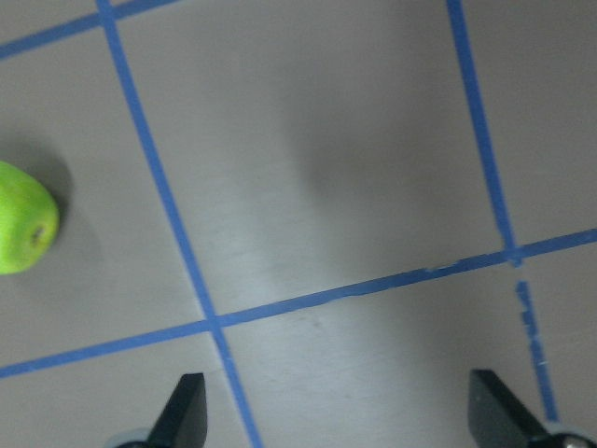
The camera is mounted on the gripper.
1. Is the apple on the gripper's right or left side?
left
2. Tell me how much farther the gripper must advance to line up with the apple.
0.145 meters
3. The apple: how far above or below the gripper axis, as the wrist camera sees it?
up: 0.047 meters
